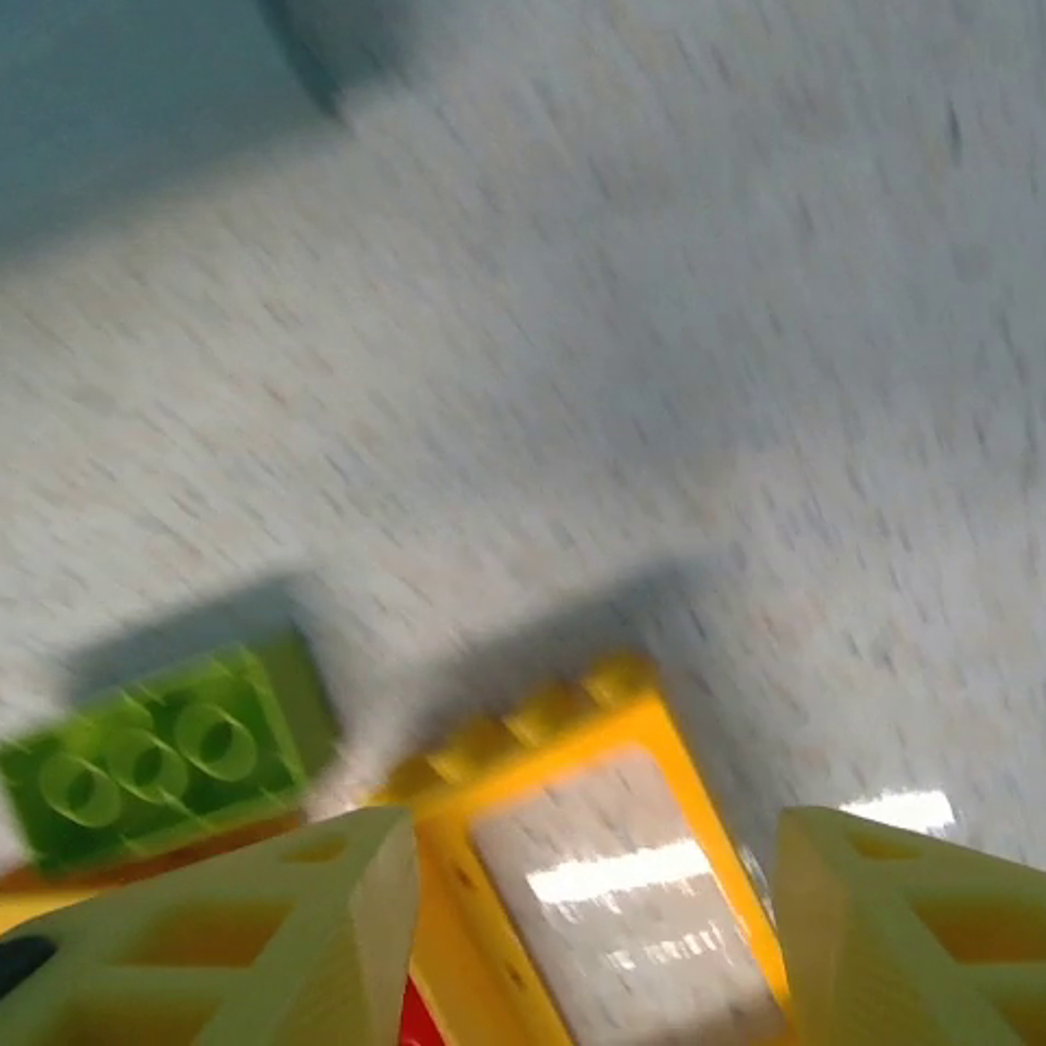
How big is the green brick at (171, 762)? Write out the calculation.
True span ≈ 6.6 cm
Edge pixels: (19, 822), (329, 702)
Apparent span = √((329 − 19)² + (822 − 702)²) = 332 px
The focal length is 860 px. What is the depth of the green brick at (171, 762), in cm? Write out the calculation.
Distance = focal length × true span ÷ apparent span = 860 × 6.6 ÷ 332 = 17.1 cm
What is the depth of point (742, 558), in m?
0.18
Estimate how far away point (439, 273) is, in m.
0.18
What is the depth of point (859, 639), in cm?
17.5
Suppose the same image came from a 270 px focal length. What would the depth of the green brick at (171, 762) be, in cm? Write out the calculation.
Distance = focal length × true span ÷ apparent span = 270 × 6.6 ÷ 332 = 5.4 cm
